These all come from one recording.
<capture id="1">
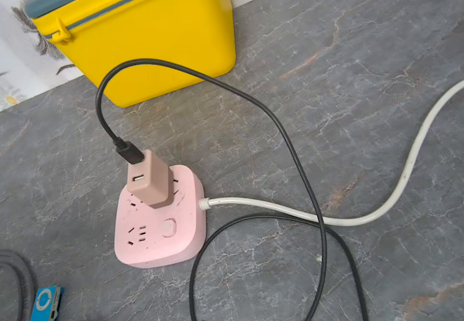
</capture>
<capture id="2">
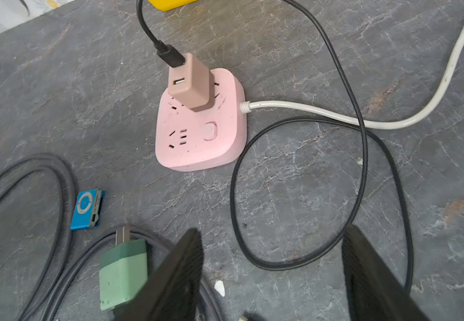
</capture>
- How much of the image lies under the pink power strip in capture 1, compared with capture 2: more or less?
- Less.
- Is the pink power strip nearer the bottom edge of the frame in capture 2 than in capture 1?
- No.
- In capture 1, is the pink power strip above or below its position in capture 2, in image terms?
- Below.
